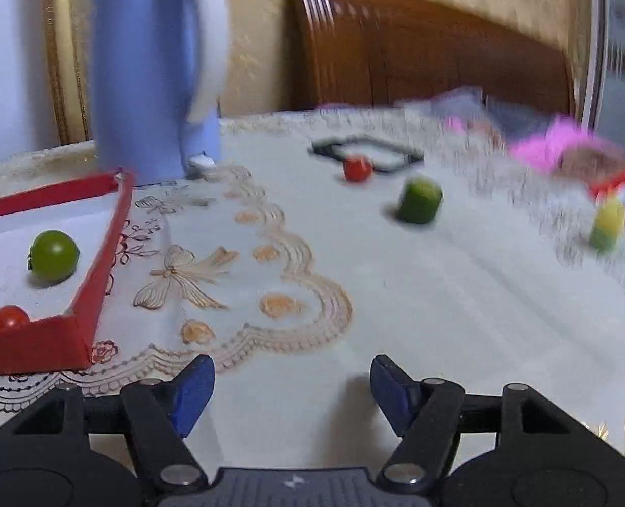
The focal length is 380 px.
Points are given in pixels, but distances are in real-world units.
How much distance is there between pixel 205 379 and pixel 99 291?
10.9cm

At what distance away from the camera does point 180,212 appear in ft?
0.982

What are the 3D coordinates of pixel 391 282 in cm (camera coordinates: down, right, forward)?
(1.7, 4.7, 22.6)

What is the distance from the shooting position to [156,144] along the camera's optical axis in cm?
34.2

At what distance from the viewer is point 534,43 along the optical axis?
1430 mm

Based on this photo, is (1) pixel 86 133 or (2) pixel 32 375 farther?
(1) pixel 86 133

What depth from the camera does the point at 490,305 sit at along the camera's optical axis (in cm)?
20.7

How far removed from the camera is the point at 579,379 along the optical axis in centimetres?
15.5

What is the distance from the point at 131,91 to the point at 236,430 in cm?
31.8

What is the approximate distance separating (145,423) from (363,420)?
99 mm

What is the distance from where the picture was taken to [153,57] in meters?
0.302

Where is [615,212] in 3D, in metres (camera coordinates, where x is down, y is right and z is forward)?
(-0.039, 0.263, 0.252)

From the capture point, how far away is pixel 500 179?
39.0 centimetres

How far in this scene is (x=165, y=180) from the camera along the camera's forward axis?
36.1 cm

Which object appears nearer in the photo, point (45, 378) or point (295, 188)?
point (45, 378)

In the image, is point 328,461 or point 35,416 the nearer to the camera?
point 35,416

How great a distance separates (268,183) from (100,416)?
11.64 inches
